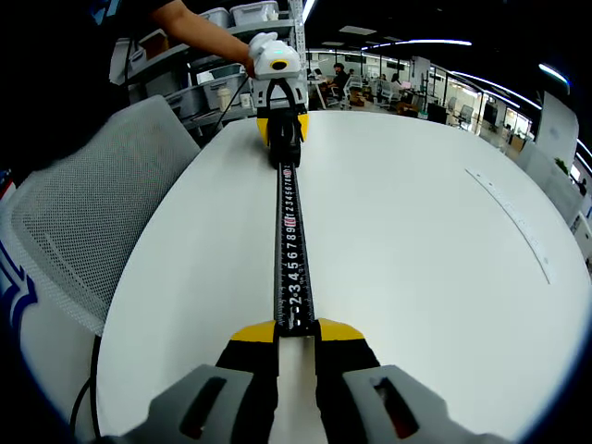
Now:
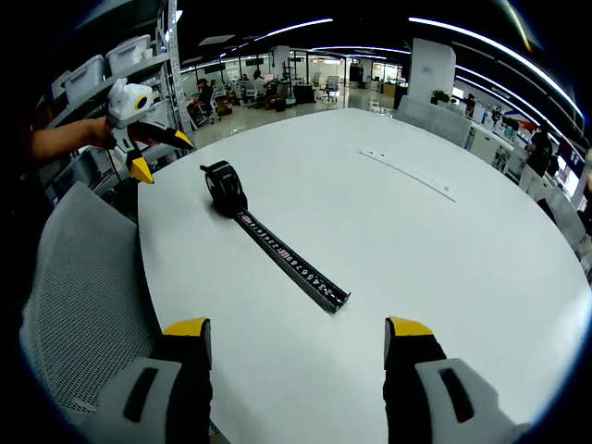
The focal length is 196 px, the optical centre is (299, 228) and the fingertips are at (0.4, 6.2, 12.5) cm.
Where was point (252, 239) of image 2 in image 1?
[278, 195]
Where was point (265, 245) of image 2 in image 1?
[280, 204]
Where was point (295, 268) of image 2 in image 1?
[286, 245]
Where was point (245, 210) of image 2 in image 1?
[293, 165]
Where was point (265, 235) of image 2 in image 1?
[291, 194]
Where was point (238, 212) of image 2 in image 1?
[284, 164]
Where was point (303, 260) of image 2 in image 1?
[304, 241]
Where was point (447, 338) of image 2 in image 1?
out of view
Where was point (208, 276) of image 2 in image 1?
[210, 210]
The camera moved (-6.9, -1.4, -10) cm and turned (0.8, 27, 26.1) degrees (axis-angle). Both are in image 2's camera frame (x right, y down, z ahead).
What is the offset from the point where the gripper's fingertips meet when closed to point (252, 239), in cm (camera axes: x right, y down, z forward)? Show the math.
In image 1: (278, 195)
Lens distortion: small
Corrected for the turn = (278, 195) rotated by (-0.8, -27, -26.1) degrees = (159, 230)
Parallax in x = 159 - 252 = -93 px
Pixels from centre = 159 - 299 = -140 px
Depth = (focal length * move right - pixels from centre * move ahead) / parallax = (196 * (-6.9) - (-140) * (-10)) / (-93) = (-1352.4 - 1400) / (-93) = -2752.4 / (-93) = 29.6 cm
Right of the camera = (x - centre x) * depth / focal length = (252 - 299) * 29.6 / 196 = -7.1 cm
Down from the camera = (y - centre y) * depth / focal length = (239 - 228) * 29.6 / 196 = 1.7 cm
From the fingertips = (right, down, depth) - fingertips = (-7.1, 1.7, 29.6) - (0.4, 6.2, 12.5) = (-7.5, -4.5, 17.1) cm
Between the fingers? no
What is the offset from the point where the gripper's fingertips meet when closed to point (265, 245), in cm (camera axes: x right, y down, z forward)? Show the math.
In image 1: (280, 204)
Lens distortion: small
Corrected for the turn = (280, 204) rotated by (-0.8, -27, -26.1) degrees = (167, 239)
Parallax in x = 167 - 265 = -98 px
Pixels from centre = 167 - 299 = -132 px
Depth = (focal length * move right - pixels from centre * move ahead) / parallax = (196 * (-6.9) - (-132) * (-10)) / (-98) = (-1352.4 - 1320) / (-98) = -2672.4 / (-98) = 27.3 cm
Right of the camera ≈ -4.9 cm
Down from the camera ≈ 2.5 cm
From the fingertips = (right, down, depth) - fingertips = (-4.9, 2.5, 27.3) - (0.4, 6.2, 12.5) = (-5.3, -3.7, 14.8) cm
Between the fingers? no
